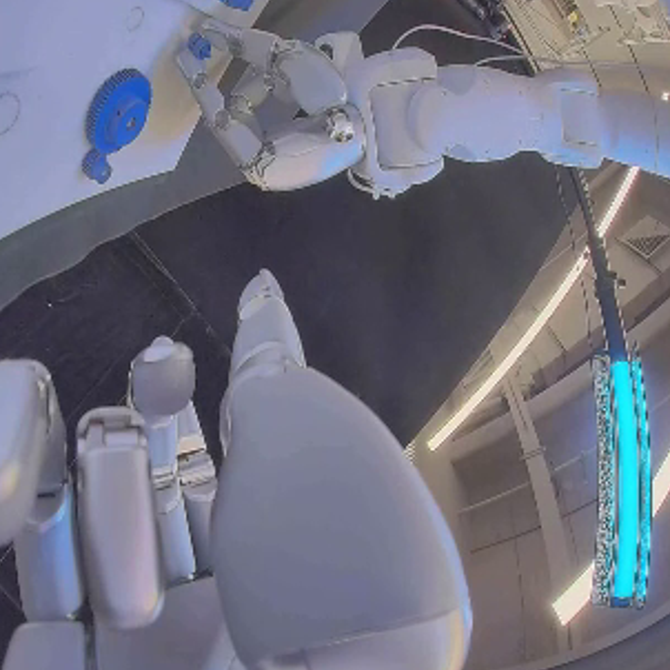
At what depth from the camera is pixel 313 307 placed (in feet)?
3.13

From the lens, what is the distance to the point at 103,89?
5.83 inches

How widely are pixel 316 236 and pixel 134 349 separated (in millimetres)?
583

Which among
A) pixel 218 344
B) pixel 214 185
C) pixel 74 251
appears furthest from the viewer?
pixel 218 344

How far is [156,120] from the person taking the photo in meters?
0.24

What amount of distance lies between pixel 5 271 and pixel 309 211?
767mm

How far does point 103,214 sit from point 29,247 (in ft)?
0.33

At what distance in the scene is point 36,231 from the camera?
16.8 cm

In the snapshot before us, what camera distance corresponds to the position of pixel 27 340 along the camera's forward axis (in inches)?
17.55

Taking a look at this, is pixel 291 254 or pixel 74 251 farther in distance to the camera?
pixel 291 254

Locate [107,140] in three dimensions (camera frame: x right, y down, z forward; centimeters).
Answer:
(-16.4, -13.2, 17.3)

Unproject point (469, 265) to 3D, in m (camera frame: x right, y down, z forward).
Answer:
(0.444, -0.189, 0.963)

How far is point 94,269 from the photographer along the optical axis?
644 millimetres

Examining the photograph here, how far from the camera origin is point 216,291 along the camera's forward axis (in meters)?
0.90

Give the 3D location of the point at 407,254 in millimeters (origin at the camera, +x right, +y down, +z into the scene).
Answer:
(226, -200, 931)

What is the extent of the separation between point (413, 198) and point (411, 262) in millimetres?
156

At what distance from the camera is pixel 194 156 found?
0.38m

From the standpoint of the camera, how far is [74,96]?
12.9cm

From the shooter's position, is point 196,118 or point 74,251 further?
point 196,118

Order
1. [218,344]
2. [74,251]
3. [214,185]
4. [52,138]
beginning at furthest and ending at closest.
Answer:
[218,344] → [214,185] → [74,251] → [52,138]

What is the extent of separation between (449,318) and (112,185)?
994 millimetres

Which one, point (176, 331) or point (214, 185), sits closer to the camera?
point (214, 185)

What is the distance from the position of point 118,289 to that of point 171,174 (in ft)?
1.70
